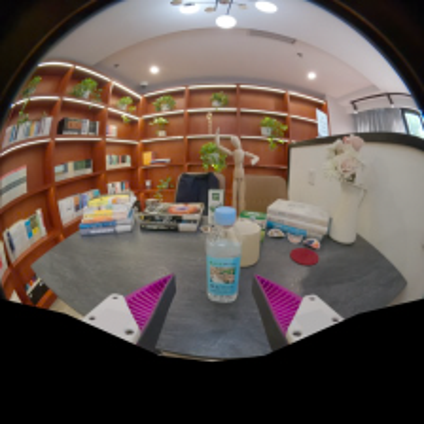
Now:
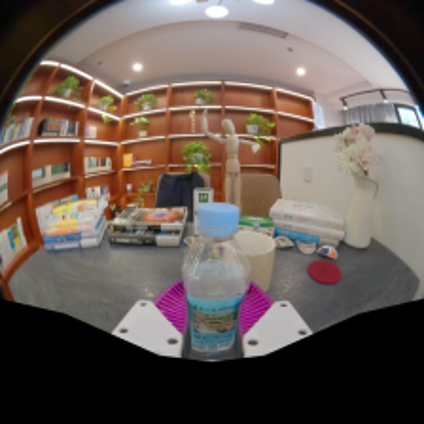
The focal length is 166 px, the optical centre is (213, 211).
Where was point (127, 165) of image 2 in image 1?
[147, 163]
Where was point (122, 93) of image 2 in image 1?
[140, 94]
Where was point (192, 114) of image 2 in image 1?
[209, 116]
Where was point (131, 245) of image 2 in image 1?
[158, 230]
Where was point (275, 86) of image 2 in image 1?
[288, 89]
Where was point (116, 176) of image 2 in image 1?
[135, 173]
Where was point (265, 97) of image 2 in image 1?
[279, 100]
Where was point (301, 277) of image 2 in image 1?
[284, 258]
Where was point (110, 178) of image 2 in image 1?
[130, 175]
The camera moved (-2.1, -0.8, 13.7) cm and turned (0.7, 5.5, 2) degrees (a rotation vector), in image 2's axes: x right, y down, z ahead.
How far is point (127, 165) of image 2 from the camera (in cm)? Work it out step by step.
Same point in image 1: (147, 163)
Lens distortion: too large to triangulate
Depth by eye ≈ 238.0 cm
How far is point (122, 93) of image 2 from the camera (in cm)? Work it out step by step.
Same point in image 1: (140, 94)
Lens distortion: too large to triangulate
Depth by eye ≈ 188.6 cm
